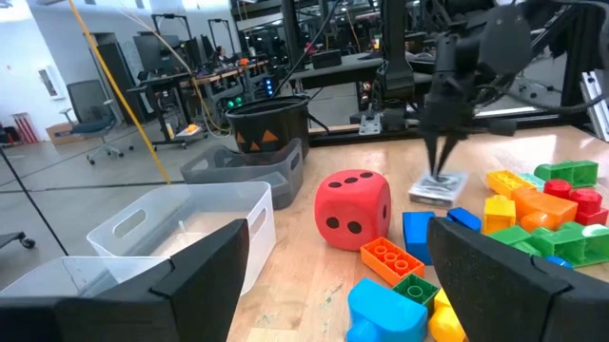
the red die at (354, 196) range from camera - 352 millimetres
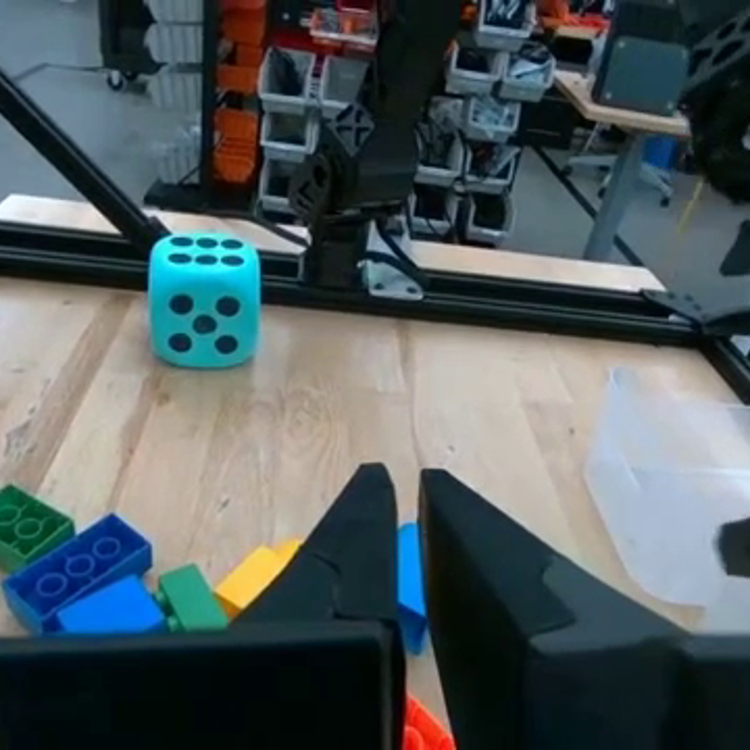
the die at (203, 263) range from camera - 498 millimetres
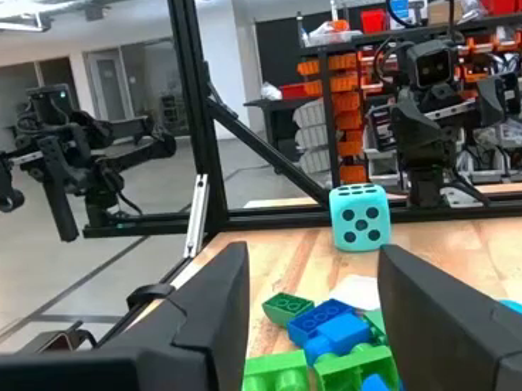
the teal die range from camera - 634 millimetres
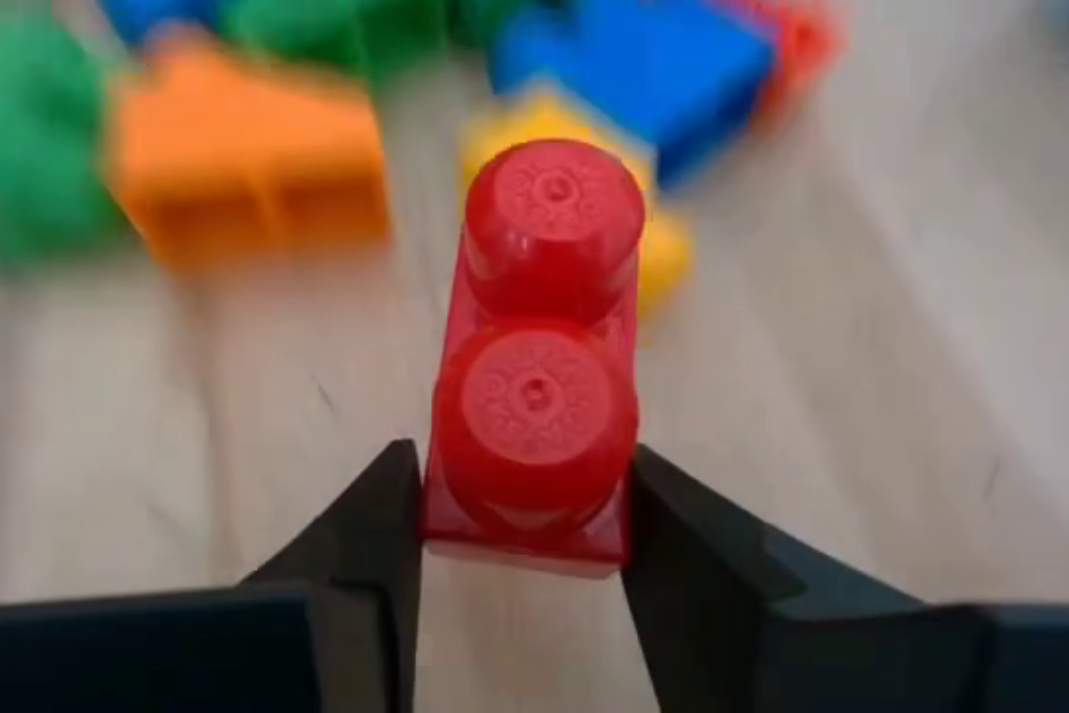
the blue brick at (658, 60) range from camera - 172 millimetres
